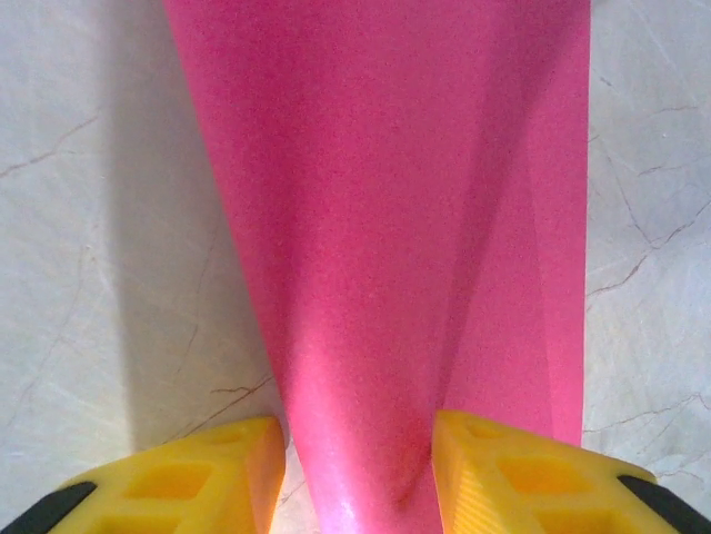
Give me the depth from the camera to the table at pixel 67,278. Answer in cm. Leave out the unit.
6.8
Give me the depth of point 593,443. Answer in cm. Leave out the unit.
15.4
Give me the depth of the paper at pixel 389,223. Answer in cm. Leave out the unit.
9.2
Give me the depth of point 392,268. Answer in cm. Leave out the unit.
9.5
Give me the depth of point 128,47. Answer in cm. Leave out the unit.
6.5
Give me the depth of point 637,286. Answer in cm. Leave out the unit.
14.3
